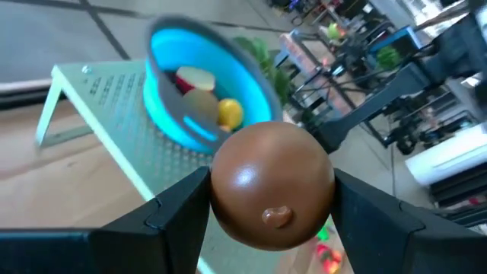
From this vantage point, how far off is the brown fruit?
8.2 cm
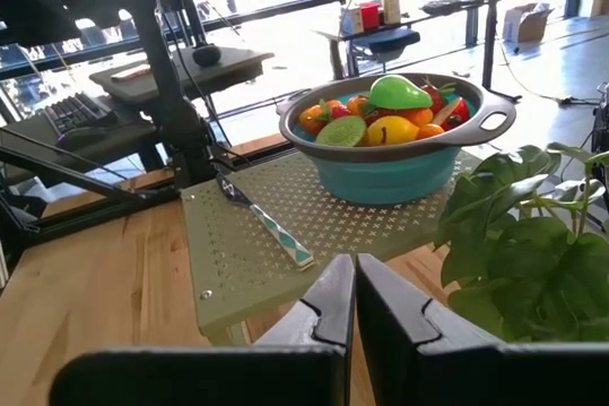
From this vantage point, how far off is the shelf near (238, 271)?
30.8 cm
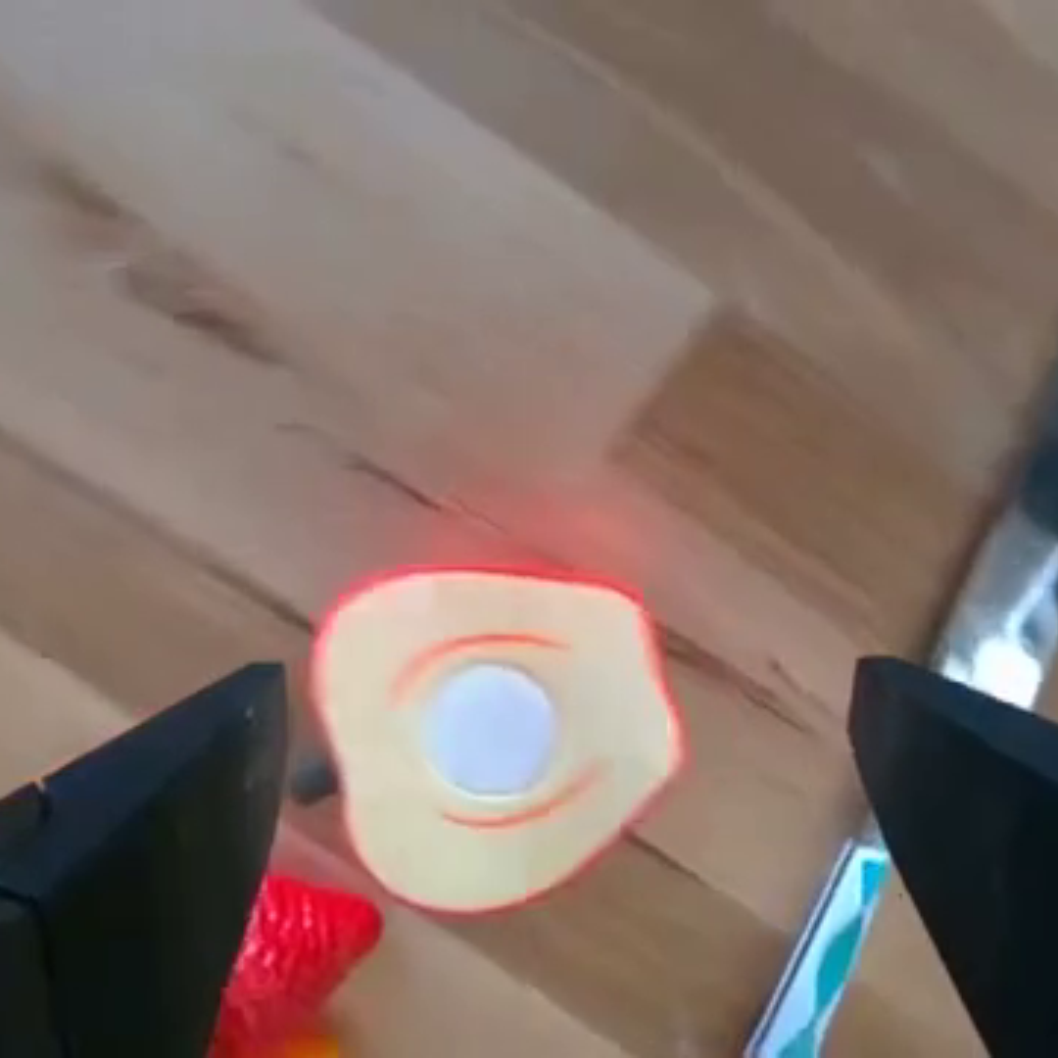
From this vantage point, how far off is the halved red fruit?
14.0 cm
